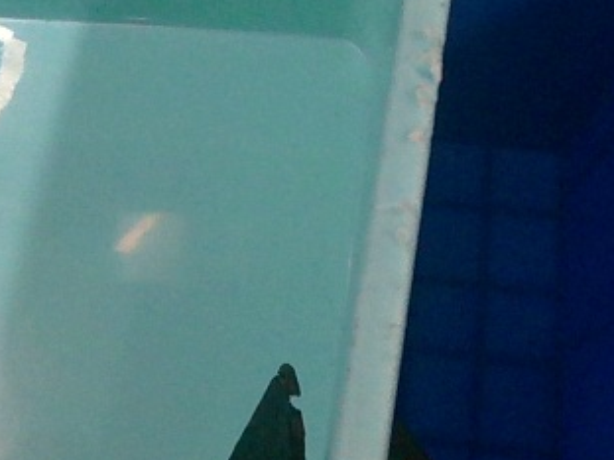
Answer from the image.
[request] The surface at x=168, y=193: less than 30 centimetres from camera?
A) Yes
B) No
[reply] A)
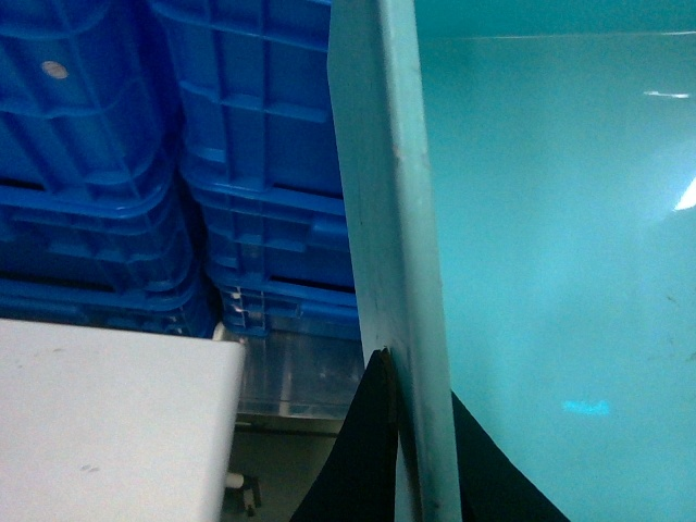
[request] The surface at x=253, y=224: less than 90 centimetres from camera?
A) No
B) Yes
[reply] B)
